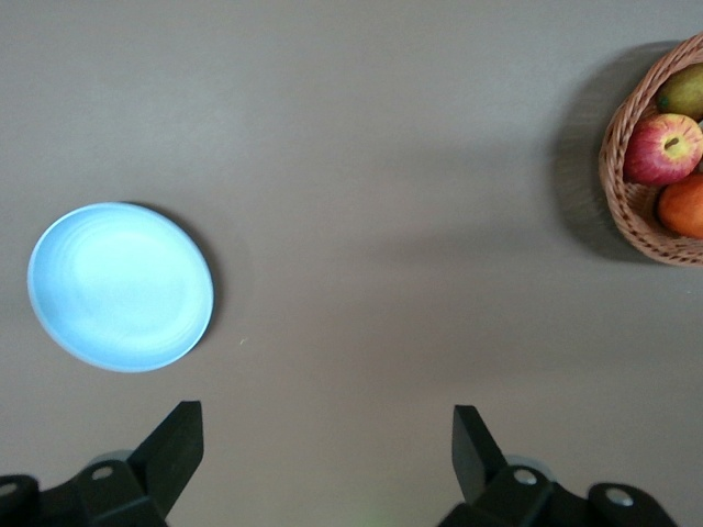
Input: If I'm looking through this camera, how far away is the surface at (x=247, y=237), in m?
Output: approx. 0.492 m
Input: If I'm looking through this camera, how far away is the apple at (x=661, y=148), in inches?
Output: approx. 16.6 in
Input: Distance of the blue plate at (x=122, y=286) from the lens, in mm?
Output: approx. 494 mm
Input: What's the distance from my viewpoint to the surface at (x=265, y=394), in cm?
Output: approx. 55.2 cm
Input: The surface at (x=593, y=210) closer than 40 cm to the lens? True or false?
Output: false
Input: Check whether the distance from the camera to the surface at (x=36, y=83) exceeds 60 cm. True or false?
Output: false
